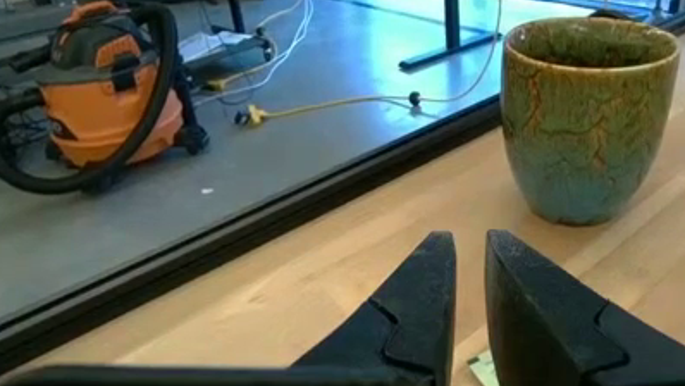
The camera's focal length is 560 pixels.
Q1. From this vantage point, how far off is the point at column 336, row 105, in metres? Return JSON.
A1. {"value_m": 2.873}

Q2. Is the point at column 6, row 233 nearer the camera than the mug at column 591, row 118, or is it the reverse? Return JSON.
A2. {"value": "mug at column 591, row 118"}

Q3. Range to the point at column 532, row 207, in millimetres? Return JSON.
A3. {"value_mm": 358}

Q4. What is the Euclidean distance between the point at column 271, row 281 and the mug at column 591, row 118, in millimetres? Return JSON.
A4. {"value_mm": 207}

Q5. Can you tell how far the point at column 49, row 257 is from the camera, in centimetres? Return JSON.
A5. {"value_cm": 200.2}

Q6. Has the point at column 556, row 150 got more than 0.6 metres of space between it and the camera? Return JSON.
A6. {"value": false}

